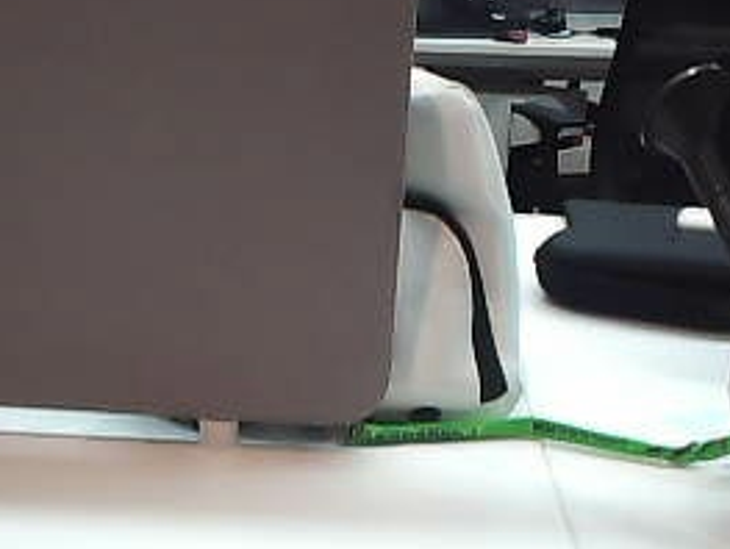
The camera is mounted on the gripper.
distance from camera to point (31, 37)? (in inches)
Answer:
27.2 in, roughly.
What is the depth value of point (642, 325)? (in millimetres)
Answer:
Approximately 1087 mm.
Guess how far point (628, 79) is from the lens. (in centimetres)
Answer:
That's 339.3 cm.
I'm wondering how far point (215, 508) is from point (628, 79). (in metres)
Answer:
Estimated: 2.887 m.
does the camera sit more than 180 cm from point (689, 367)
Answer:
nope
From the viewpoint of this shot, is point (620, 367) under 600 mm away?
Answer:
nope
